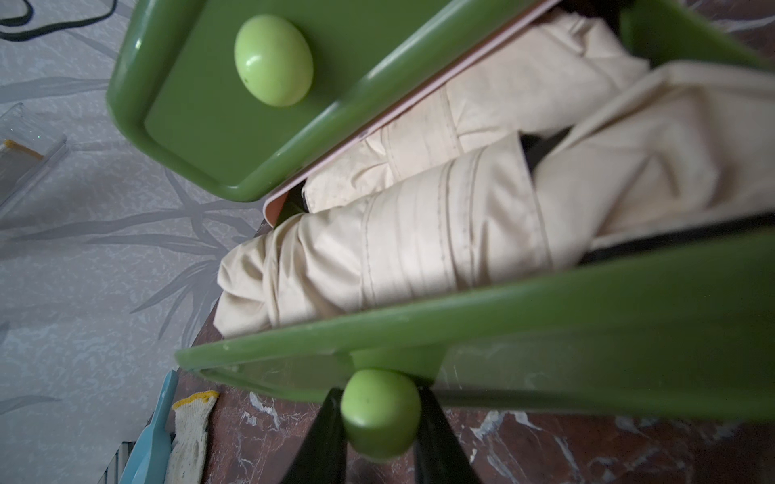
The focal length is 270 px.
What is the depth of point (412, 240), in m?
0.071
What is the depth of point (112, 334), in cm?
52.4
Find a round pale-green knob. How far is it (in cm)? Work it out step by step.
Pixel: (273, 57)
Endpoints: (237, 72), (309, 48)
Size in the image = sqrt((309 - 237)**2 + (72 - 48)**2) = 76 px
Real size ~ 2.4 cm
Distance = focal length * real size / size in the image = 270 * 2.4 / 76 = 8.5 cm
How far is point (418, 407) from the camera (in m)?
0.076
